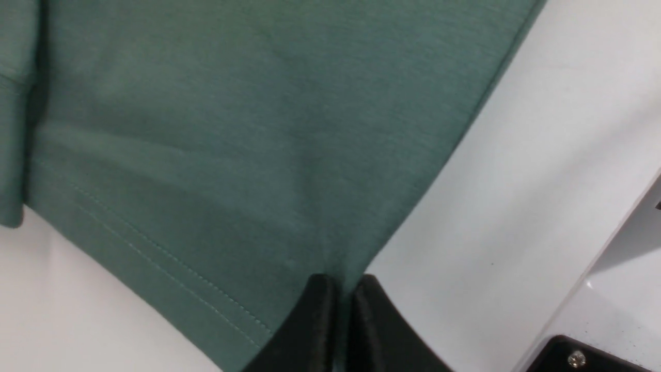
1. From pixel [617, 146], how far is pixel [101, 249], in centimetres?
20.2 centimetres
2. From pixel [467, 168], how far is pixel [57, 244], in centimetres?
17.2 centimetres
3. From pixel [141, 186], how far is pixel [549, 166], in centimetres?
15.4 centimetres
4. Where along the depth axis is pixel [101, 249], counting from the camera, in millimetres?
197 millimetres
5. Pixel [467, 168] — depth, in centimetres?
17.0 centimetres
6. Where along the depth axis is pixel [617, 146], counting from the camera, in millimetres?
159 millimetres
